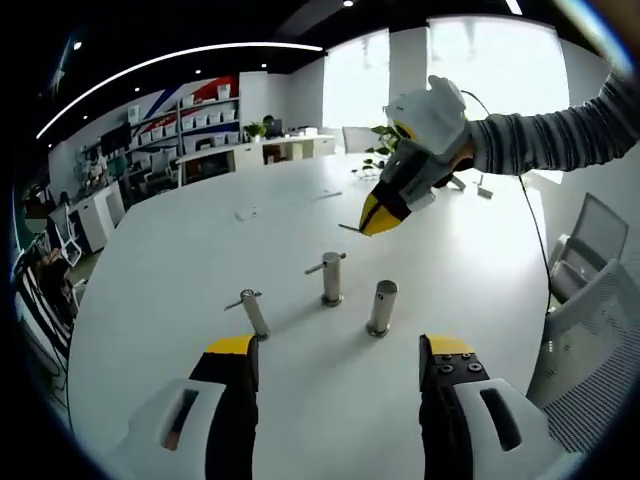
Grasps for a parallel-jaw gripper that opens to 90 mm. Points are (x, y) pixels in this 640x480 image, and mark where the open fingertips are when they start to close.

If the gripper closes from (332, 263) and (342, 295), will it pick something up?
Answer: Yes

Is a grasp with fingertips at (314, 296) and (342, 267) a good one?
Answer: Yes

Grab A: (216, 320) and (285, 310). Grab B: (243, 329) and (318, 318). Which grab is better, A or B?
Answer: A

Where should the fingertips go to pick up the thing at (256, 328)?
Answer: [[213, 318], [289, 312]]

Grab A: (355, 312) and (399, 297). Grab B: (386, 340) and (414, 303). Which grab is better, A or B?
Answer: A

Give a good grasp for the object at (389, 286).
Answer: [[361, 304], [402, 313]]

